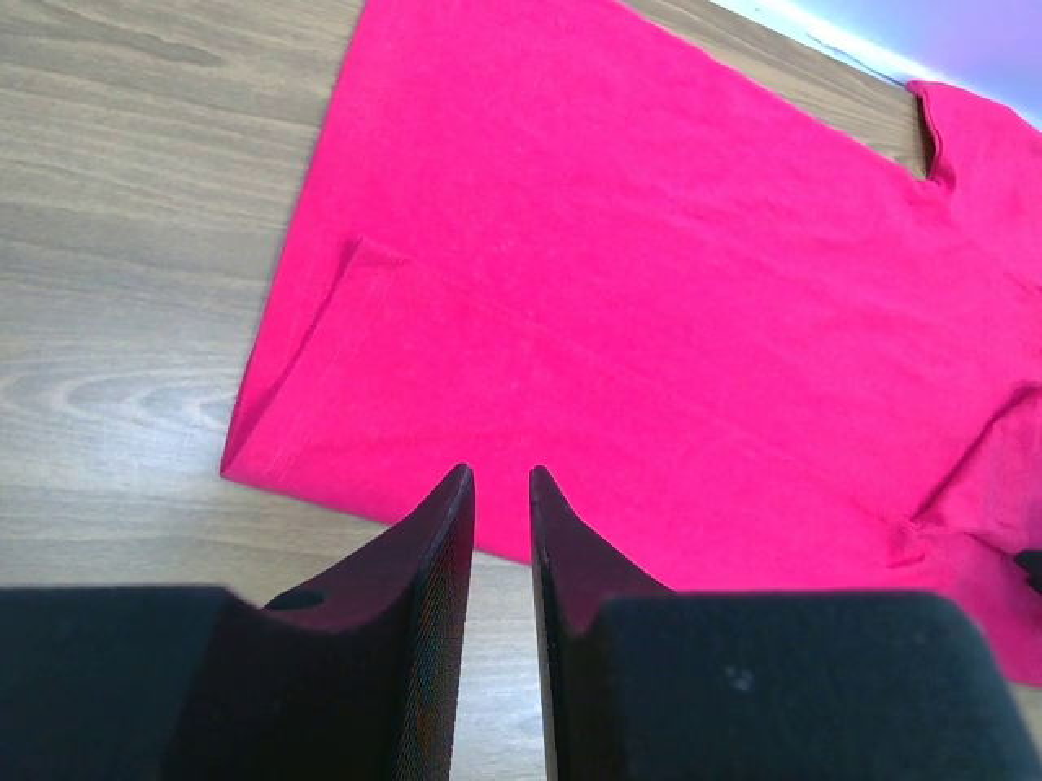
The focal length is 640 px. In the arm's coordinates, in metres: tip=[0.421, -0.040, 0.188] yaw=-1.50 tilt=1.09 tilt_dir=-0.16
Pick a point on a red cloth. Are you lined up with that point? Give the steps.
Red cloth: pixel (580, 256)
Spot straight below the gripper: (371, 492)
Gap right in the image ≈ 0.111 m
Gap up in the image ≈ 0.134 m
Image right, in the arm's axes = (cos(yaw), sin(yaw)) = (cos(-1.50), sin(-1.50)) = (0.071, -0.997)
Image up, in the arm's axes = (-sin(yaw), cos(yaw)) = (0.997, 0.071)
Move = gap right × image right + gap up × image up = 0.111 × (0.071, -0.997) + 0.134 × (0.997, 0.071) = (0.141, -0.101) m
New position = tip + move = (0.421, -0.040) + (0.141, -0.101) = (0.562, -0.141) m
Length of the move = √(0.141² + (-0.101)²) = 0.173 m
Lined up (within 0.02 m)? 0.173 ≥ 0.02, so no
